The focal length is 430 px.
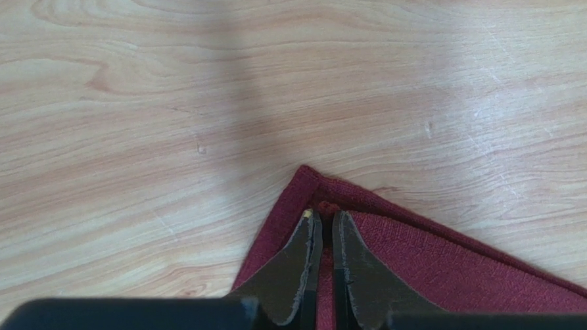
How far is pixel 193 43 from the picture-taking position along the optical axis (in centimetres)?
14.6

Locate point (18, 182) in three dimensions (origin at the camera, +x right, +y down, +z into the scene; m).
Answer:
(-0.102, 0.007, 0.166)

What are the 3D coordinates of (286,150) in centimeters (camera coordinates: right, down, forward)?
(-0.2, -0.5, 15.7)

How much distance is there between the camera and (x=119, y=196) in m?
0.167

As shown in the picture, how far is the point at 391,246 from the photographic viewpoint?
16.6 centimetres

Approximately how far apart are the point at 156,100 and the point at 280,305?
102 mm

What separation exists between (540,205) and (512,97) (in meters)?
0.047

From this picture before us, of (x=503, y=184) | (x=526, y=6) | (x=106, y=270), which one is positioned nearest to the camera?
(x=526, y=6)

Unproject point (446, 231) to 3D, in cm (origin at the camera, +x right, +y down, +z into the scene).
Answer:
(6.1, 2.7, 16.5)

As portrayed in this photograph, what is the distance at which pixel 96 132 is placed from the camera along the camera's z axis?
0.158m

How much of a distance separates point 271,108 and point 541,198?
0.110m

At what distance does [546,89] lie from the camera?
14.5cm

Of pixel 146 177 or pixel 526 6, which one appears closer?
pixel 526 6

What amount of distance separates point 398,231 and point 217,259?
73 mm

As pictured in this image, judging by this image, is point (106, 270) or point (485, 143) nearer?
point (485, 143)

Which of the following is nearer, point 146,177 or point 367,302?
point 367,302

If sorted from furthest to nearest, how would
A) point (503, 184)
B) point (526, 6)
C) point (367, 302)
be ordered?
1. point (503, 184)
2. point (526, 6)
3. point (367, 302)

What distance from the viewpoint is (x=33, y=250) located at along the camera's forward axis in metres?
0.177

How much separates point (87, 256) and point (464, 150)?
15.3 cm

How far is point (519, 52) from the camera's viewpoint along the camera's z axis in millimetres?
141

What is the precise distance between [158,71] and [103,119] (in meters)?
0.027

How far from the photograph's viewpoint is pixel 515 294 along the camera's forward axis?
173 millimetres

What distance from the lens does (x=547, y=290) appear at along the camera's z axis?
0.563 feet
